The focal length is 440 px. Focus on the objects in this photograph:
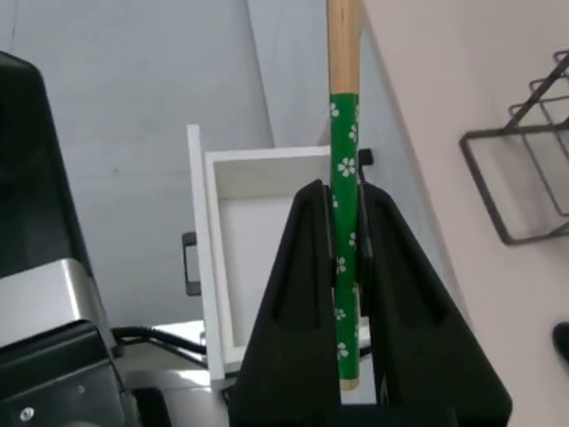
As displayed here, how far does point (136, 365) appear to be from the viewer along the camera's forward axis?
2.664ft

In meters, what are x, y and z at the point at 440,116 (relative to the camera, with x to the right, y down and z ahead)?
(0.158, -0.098, 0.430)

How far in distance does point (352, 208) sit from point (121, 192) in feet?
3.801

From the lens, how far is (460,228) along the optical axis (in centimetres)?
38.0

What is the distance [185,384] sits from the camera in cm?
80.3

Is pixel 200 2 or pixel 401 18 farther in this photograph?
pixel 200 2

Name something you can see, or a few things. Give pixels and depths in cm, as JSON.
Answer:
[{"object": "open white drawer", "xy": [261, 261], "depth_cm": 77.2}]

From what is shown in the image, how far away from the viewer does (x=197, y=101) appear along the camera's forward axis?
1.310 metres

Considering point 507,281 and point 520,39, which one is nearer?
point 507,281

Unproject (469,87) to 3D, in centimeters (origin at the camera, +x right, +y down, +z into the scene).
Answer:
(19.7, -13.4, 45.2)

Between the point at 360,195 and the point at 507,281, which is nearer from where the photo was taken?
the point at 360,195

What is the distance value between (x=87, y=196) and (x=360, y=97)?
864 mm

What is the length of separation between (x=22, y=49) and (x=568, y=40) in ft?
4.738

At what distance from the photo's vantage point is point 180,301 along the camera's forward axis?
3.491 ft

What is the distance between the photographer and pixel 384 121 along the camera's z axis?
494 millimetres

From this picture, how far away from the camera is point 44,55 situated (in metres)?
1.345

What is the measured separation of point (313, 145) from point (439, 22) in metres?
0.359

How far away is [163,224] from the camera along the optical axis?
1143 mm
